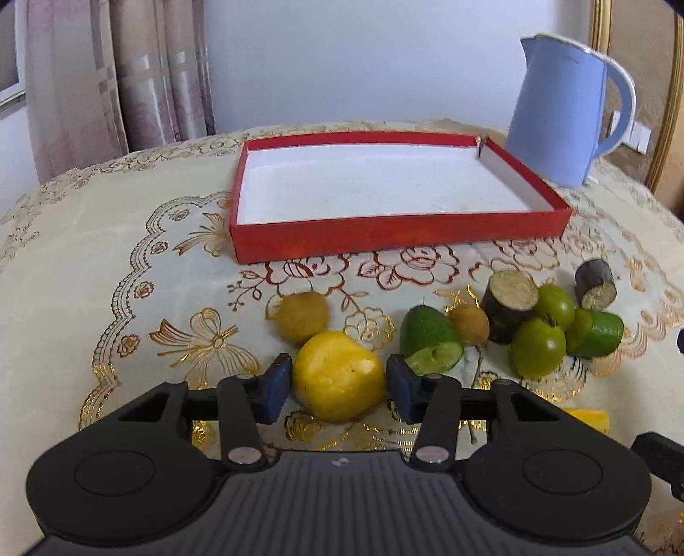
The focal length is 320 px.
Q: Can you tell how far the tablecloth @ 86,257 is from the camera, in centimetres?
A: approximately 23.4 cm
Q: Next: depth of the red tray @ 385,244 minus depth of the point at 526,291. Use centimetres.
A: approximately 6.8 cm
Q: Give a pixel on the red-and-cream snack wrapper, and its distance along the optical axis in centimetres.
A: not in this picture
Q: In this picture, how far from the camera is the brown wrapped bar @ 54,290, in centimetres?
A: can't see any brown wrapped bar
